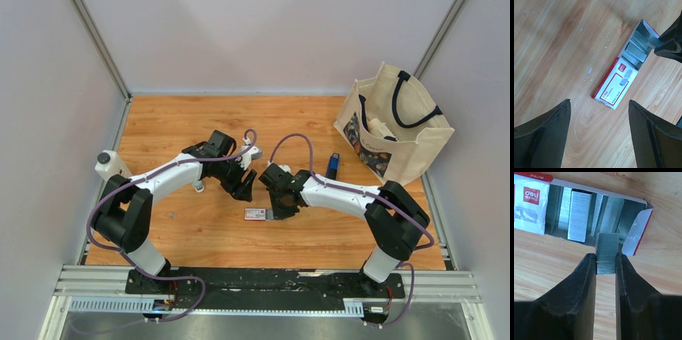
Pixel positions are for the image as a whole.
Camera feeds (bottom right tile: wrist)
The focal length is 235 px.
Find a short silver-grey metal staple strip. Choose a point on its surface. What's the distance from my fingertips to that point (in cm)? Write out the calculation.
Where the fingertips would meet: at (595, 260), depth ≈ 14.9 cm
Short silver-grey metal staple strip: at (606, 247), depth ≈ 13.4 cm
Forward = object depth − fingertip depth = 13.4 − 14.9 = -1.5 cm
Right of the fingertips ≈ 0.7 cm
Down from the fingertips ≈ -0.9 cm
Distance = √(forward² + right² + down²) = √((-1.5)² + 0.7² + (-0.9)²) = 1.9 cm
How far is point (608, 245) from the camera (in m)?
0.13
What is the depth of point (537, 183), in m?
0.14
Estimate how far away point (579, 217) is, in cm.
14.8
